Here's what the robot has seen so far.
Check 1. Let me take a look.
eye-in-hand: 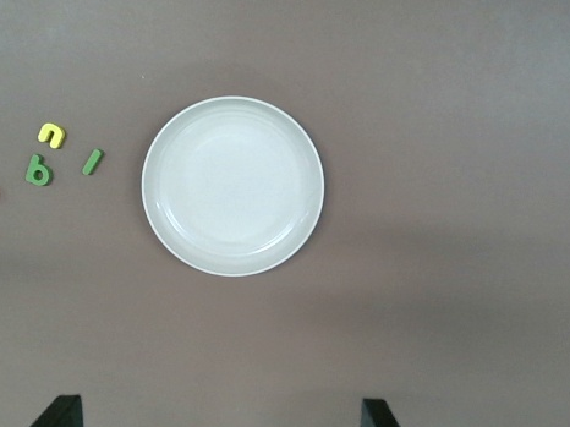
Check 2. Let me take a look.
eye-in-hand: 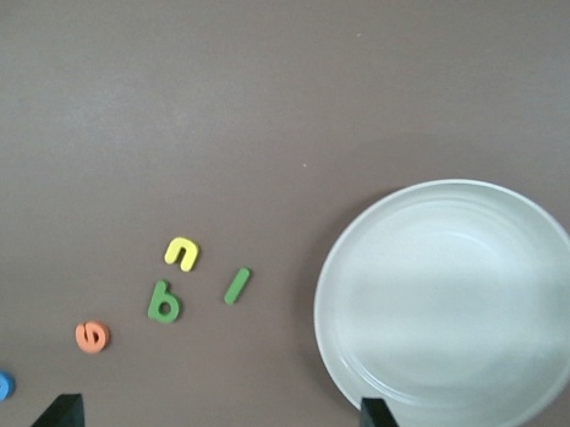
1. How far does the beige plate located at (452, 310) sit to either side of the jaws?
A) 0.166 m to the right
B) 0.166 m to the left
A)
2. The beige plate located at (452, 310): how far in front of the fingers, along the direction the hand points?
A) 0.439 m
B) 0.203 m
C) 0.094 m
B)
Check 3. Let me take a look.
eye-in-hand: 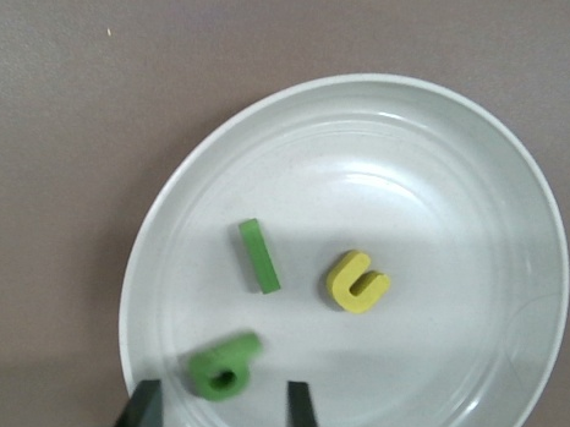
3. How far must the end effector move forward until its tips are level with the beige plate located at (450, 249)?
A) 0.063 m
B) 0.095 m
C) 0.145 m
A)
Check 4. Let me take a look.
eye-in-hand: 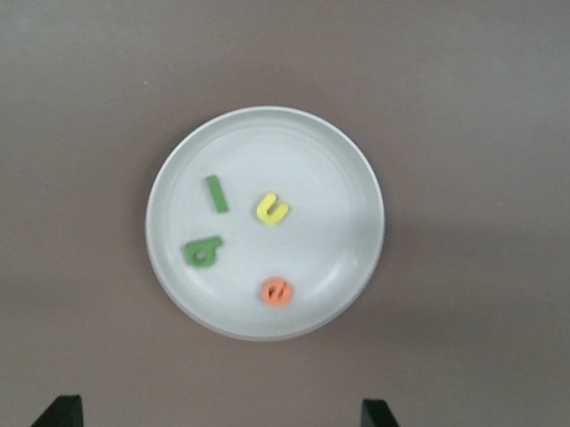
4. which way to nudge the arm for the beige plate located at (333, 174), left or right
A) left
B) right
B)
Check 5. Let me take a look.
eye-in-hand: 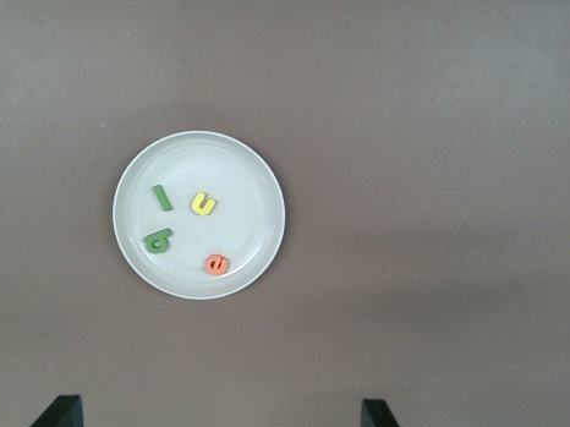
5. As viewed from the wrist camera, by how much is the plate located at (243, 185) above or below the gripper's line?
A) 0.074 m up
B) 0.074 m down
A)
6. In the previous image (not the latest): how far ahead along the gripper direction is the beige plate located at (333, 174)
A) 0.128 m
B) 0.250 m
B)
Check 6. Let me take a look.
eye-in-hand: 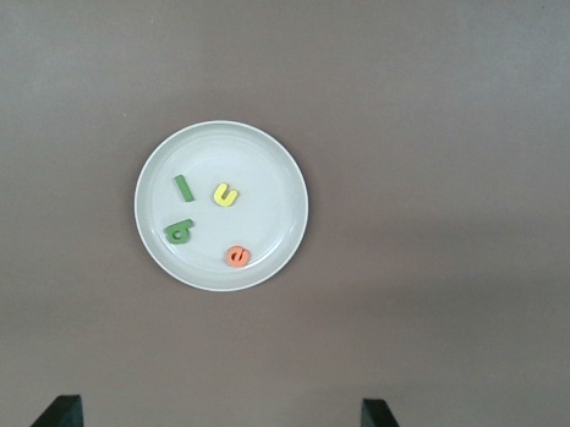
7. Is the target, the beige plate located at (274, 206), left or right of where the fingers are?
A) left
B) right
B)
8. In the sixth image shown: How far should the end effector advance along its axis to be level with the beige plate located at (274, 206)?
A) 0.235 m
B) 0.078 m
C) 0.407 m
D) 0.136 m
C)
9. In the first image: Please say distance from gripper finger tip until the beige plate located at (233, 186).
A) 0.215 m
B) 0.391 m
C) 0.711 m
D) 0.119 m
B)
